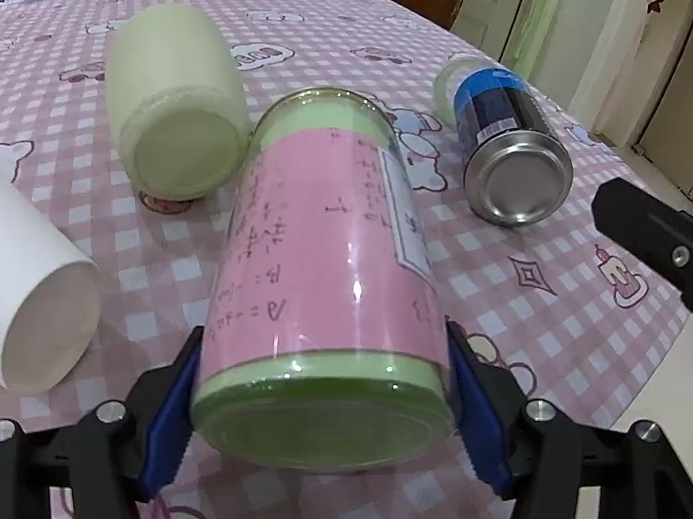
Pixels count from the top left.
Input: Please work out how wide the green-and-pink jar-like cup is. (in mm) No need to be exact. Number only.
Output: 55
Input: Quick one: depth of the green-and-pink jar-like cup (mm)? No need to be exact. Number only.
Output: 85
